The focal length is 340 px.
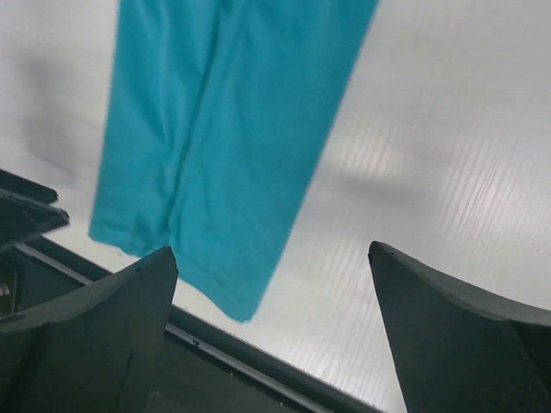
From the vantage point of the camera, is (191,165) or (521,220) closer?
(521,220)

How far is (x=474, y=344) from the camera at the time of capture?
0.072 meters

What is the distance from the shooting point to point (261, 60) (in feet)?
0.873

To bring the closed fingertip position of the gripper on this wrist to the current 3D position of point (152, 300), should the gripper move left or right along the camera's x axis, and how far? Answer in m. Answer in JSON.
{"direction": "left", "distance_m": 0.044}

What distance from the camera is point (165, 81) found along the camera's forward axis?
0.971 feet

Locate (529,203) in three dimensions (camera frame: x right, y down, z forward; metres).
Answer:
(0.169, -0.008, 0.225)

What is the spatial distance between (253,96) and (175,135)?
8.3cm

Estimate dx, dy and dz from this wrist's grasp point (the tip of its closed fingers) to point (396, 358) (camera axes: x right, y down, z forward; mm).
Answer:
(43, 34, -30)

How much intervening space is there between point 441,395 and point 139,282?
9.3 centimetres

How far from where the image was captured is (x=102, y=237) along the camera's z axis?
0.343 m

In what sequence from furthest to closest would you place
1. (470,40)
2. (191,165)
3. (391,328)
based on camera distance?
1. (191,165)
2. (470,40)
3. (391,328)

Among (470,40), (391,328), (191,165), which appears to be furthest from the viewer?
(191,165)

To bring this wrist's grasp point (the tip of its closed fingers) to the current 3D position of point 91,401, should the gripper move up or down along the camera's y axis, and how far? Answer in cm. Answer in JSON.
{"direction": "down", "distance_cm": 2.8}

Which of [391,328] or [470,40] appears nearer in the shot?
[391,328]

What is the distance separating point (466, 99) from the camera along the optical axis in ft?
0.731

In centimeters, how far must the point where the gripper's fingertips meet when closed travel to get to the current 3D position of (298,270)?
14.6

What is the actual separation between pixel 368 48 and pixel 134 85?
212 mm

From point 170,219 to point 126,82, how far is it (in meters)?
0.138

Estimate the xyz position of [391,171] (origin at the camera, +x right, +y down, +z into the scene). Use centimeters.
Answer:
(8.5, -3.3, 25.2)

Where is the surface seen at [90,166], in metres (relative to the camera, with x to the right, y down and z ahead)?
(-0.200, -0.052, 0.349)

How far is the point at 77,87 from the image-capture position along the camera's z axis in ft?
1.120

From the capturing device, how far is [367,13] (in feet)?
0.765

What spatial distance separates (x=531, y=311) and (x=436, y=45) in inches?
8.18

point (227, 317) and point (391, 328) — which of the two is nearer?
point (391, 328)

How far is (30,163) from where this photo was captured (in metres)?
0.376

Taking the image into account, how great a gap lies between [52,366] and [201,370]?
30.1cm

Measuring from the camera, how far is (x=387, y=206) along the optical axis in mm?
260
